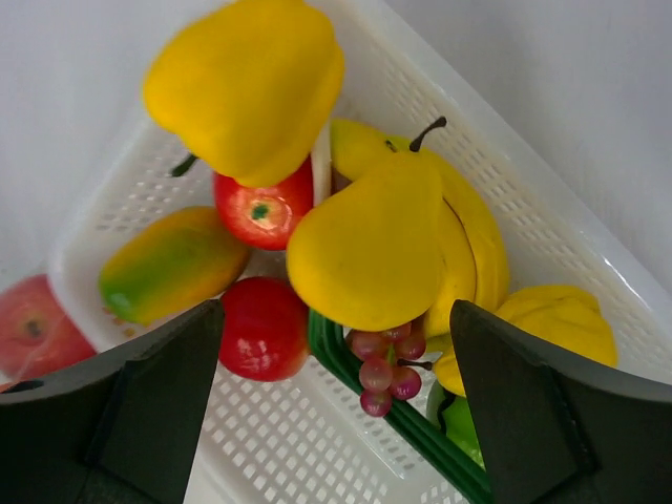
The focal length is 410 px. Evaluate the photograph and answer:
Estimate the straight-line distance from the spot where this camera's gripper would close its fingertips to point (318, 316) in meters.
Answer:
0.117

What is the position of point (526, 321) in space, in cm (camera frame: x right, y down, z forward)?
(9.4, 3.3, 20.6)

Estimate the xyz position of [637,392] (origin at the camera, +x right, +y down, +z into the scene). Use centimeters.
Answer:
(5.0, 2.3, 6.8)

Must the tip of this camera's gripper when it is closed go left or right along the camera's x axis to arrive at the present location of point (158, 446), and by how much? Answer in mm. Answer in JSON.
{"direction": "left", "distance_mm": 42}

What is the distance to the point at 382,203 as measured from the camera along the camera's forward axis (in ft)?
0.593

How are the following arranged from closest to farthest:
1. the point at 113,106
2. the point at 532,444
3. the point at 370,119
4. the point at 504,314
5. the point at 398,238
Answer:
the point at 532,444 < the point at 398,238 < the point at 504,314 < the point at 370,119 < the point at 113,106

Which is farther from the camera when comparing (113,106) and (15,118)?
(15,118)

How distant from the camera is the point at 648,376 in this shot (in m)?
0.211

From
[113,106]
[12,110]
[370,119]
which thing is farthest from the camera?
[12,110]

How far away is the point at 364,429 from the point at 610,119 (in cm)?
28.6

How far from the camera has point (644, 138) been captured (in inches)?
9.79

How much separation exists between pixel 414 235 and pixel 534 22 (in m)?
0.177

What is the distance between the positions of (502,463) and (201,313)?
95 mm

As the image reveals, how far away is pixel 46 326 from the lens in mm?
274

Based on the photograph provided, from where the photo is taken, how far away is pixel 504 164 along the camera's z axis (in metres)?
0.185

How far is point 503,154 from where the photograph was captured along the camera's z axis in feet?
0.600

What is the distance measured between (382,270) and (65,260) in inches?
8.46

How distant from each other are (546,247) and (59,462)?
0.724 feet

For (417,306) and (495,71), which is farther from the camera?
(495,71)

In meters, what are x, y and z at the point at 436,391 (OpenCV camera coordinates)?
(0.059, 0.082, 0.250)

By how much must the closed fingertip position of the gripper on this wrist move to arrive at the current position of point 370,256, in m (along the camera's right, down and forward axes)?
(0.015, -0.019, 0.032)

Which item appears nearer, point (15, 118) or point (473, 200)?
point (473, 200)

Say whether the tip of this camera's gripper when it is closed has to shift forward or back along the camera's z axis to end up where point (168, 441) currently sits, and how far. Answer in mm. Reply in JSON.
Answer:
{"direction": "back", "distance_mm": 47}

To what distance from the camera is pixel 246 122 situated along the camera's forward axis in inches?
6.72

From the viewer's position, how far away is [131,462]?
85 mm

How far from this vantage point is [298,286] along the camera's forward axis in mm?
200

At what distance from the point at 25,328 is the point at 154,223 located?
111 millimetres
